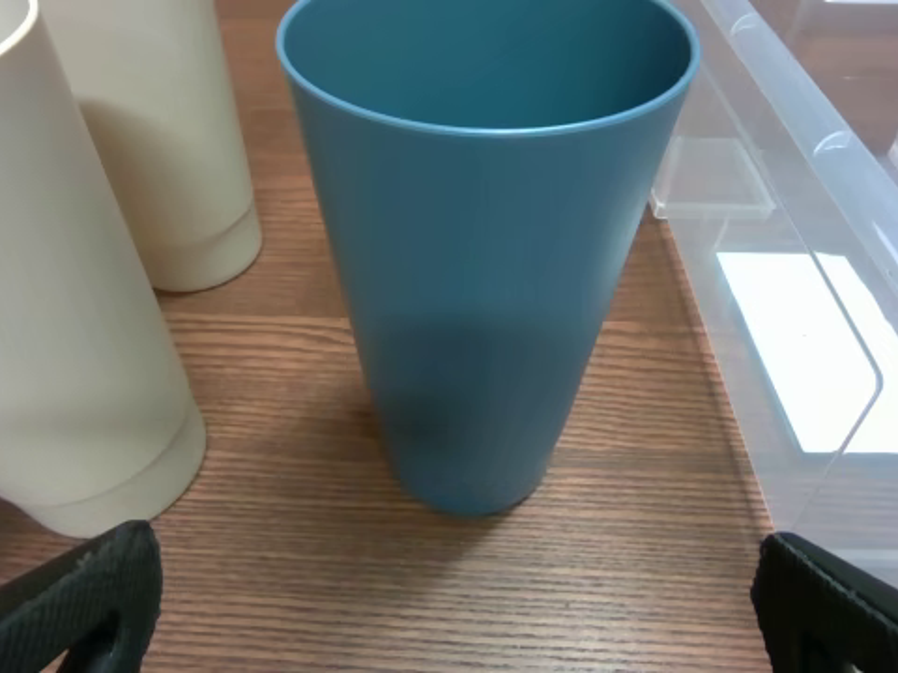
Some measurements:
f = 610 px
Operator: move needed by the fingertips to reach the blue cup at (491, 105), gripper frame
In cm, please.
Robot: right: 0.9 cm, up: 5.5 cm, forward: 11.8 cm
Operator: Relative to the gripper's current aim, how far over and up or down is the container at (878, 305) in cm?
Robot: right: 10.5 cm, up: 1.3 cm
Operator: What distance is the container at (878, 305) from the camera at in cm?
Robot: approx. 15.1 cm
